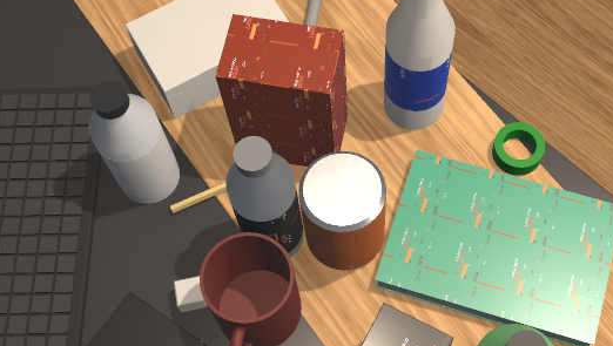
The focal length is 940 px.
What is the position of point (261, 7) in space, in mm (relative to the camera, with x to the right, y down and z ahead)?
(-44, -163, 927)

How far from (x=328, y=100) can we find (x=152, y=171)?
7.30 inches

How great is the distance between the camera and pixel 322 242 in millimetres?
812

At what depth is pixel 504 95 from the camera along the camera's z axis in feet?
5.419

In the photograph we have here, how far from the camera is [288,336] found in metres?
0.843

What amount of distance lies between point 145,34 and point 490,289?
41.0cm

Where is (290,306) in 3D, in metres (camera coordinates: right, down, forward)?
(-0.013, 0.112, 0.789)

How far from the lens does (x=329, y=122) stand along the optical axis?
818 mm

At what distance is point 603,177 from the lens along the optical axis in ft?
5.174

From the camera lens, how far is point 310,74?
30.63 inches

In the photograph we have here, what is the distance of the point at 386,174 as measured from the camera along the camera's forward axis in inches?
35.77

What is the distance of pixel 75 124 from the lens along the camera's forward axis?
93.5 centimetres

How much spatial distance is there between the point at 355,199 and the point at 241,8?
0.847ft

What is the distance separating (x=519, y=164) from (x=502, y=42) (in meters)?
0.858
